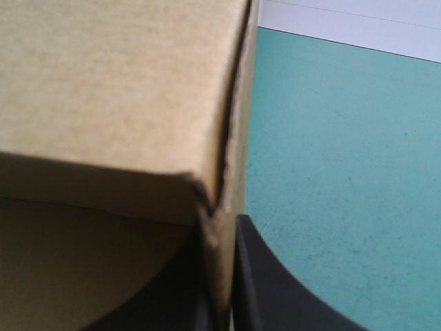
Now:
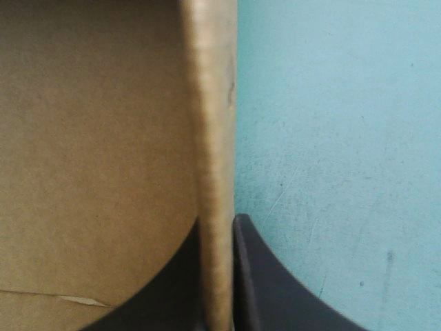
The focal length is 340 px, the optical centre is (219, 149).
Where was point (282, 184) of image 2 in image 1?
hidden
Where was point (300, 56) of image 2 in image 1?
[282, 107]
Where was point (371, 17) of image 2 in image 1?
[360, 84]
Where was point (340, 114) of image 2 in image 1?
[324, 171]
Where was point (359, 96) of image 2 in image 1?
[346, 156]
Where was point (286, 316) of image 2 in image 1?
on the gripper
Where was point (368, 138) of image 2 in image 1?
[356, 203]
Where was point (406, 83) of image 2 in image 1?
[400, 151]
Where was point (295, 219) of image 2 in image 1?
hidden
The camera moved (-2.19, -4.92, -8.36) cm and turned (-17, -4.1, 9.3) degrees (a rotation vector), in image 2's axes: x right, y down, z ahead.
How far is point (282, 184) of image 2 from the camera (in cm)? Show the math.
In image 1: hidden, so can't triangulate
Estimated depth ≈ 36.0 cm
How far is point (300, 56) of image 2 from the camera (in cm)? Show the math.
In image 1: (282, 107)
Lens distortion: small
Corrected for the turn = (282, 107) rotated by (17, 4.1, -9.3) degrees = (297, -17)
Parallax in y = -17 - 56 = -73 px
Pixels from centre = -17 - 149 = -166 px
Depth = (focal length × move down - pixels from centre × move ahead) / parallax = (340 × (-4.92) - (-166) × (-8.36)) / (-73) = (-1672.8 - 1387.76) / (-73) = -3060.56 / (-73) = 41.9 cm
